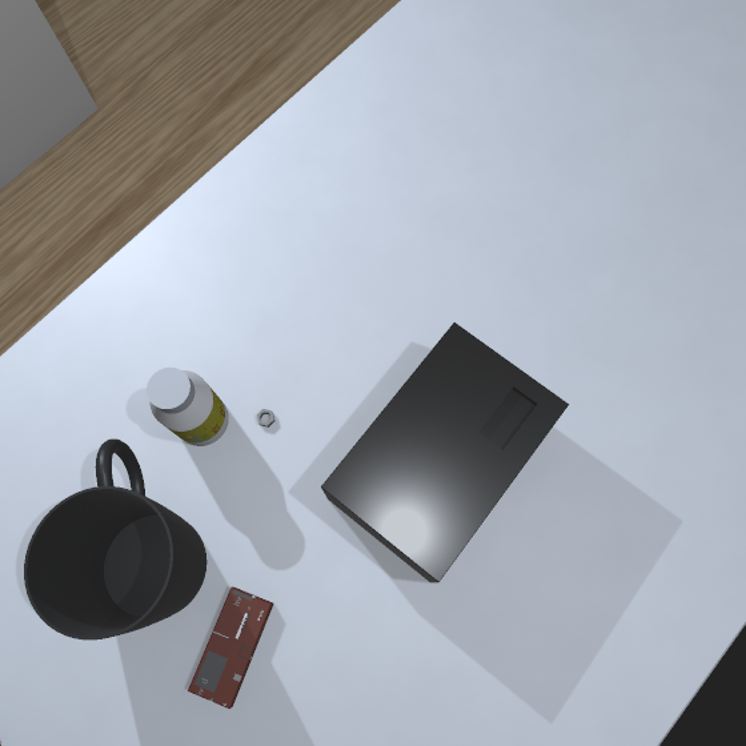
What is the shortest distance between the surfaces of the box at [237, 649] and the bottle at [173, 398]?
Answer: 11.3 cm
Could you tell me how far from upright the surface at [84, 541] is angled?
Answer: 4 degrees
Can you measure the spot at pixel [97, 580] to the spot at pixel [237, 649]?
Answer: 11.7 cm
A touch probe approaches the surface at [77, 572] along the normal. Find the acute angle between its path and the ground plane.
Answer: 4 degrees
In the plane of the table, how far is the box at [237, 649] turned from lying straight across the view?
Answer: 69 degrees
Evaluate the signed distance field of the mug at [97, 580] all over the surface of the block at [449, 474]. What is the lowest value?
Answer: 9.6 cm
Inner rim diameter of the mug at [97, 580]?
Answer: 8.8 cm
